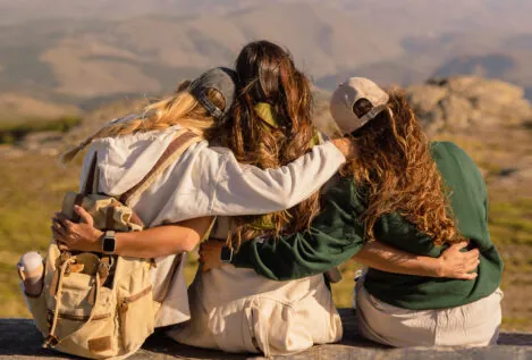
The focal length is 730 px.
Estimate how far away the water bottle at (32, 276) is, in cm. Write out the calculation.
Edges: (30, 251), (31, 296)
Actual size ≈ 24.2 cm
Size in pixels = √((31 − 30)² + (296 − 251)²) = 45 px
Depth = focal length × actual size / size in pixels = 730 × 24.2 / 45 = 392.6 cm
